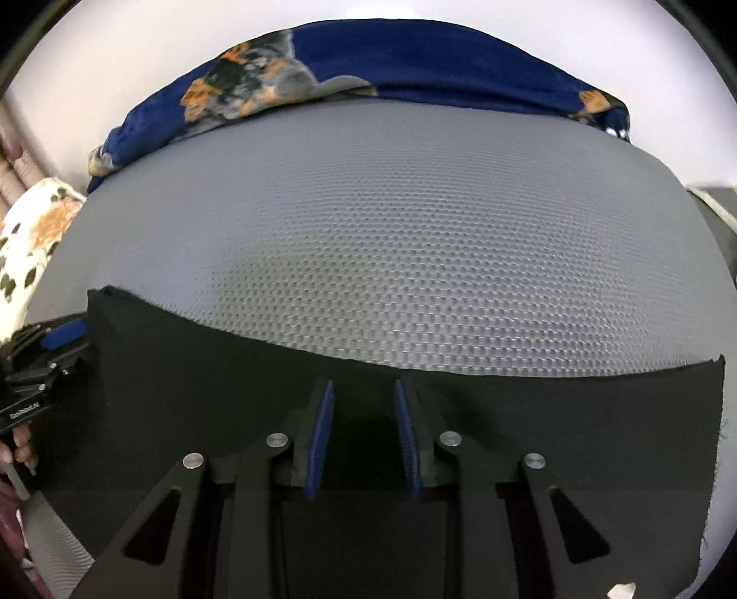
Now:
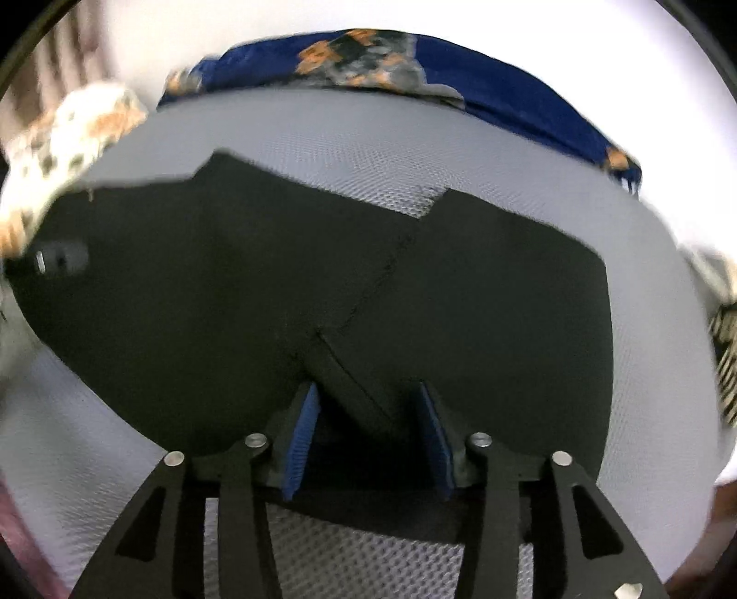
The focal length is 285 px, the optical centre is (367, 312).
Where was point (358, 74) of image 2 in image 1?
[244, 101]
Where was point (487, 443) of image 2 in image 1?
on the gripper
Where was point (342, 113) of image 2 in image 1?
[226, 160]
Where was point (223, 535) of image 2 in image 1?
on the gripper
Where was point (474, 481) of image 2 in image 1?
on the gripper
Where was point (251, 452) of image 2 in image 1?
on the gripper
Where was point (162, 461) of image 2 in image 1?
on the gripper
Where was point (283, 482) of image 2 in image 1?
on the gripper
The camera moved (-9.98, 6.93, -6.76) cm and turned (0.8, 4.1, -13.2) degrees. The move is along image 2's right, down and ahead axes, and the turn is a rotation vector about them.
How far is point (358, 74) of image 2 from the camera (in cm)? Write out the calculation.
Match in image 1: (244, 101)
Lens distortion: too large to triangulate
Depth by eye ≈ 34.2 cm
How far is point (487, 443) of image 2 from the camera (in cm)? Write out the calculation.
Match in image 1: it moves with the camera, so can't triangulate
Depth by eye ≈ 7.4 cm
